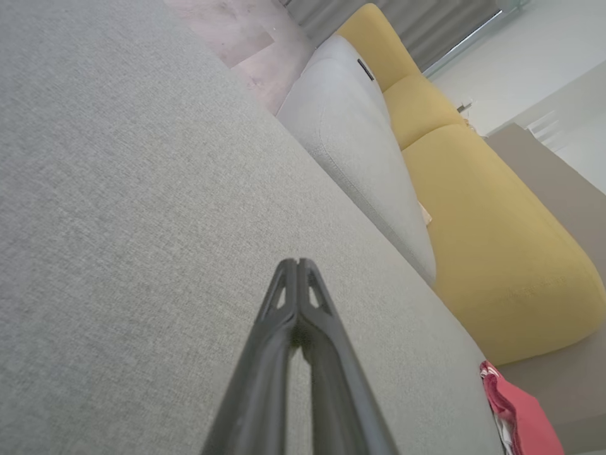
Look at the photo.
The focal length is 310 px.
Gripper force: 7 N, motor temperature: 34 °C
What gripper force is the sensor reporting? 7 N
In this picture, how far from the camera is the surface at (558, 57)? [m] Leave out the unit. 1.88
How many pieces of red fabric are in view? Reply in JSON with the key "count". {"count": 1}
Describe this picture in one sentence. A gripper with its fingers together is held over a light grey fabric surface, with yellow cushions and a piece of red fabric off to the right.
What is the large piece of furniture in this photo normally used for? Sitting or lounging on
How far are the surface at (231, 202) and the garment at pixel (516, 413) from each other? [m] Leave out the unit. 0.55
